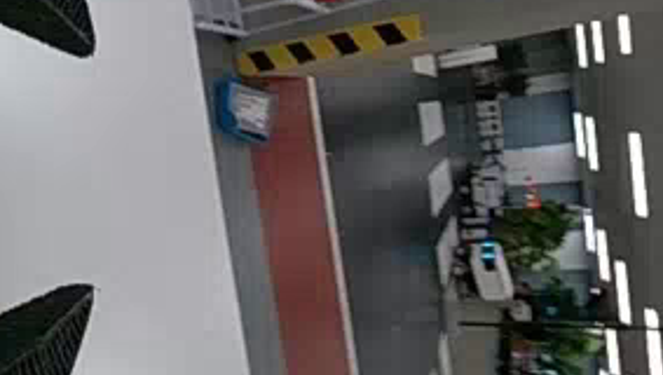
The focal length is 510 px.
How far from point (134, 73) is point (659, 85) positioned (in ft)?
23.307

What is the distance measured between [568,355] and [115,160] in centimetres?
1270.8

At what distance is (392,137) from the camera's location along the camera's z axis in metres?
4.938

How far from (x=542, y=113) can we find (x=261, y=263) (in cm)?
1113.1

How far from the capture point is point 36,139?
1.014 ft

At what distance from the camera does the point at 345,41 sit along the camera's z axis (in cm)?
202.5

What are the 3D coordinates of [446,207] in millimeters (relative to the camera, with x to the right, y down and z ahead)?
(1642, 281, 7553)

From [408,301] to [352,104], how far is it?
80.56 inches

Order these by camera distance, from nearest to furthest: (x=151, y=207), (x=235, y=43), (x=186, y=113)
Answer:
(x=151, y=207), (x=186, y=113), (x=235, y=43)

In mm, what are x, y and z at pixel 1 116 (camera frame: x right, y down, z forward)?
(-199, -43, 287)

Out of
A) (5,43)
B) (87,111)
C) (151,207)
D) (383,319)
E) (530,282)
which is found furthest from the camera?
(530,282)

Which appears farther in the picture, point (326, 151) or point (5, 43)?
point (326, 151)

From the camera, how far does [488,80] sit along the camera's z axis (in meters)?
12.123

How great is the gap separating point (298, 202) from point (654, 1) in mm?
1797

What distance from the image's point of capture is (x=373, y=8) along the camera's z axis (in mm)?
1953

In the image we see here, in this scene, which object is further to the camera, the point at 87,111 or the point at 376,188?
the point at 376,188

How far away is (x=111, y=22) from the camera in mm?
381

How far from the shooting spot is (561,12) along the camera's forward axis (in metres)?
1.955

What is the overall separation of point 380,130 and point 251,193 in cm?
245.5

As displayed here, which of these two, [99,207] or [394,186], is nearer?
[99,207]

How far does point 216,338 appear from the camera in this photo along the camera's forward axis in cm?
48.1

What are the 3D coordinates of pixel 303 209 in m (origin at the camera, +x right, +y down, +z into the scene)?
(-0.161, 0.120, 2.800)

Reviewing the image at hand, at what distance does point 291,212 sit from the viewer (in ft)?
8.675
